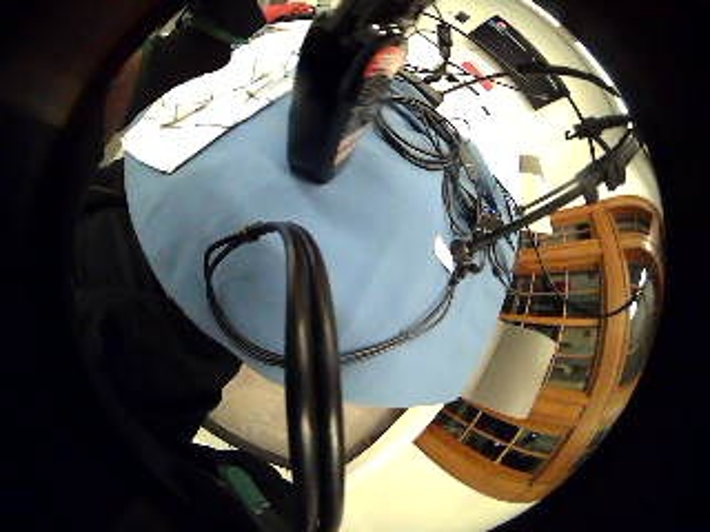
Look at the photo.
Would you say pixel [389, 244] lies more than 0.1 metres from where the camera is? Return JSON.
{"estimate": true}
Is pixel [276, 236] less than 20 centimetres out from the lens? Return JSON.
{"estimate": true}
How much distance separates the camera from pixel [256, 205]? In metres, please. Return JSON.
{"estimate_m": 0.132}
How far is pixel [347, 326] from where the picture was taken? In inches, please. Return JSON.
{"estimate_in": 6.1}
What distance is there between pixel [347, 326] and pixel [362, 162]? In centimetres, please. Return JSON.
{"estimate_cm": 17.7}
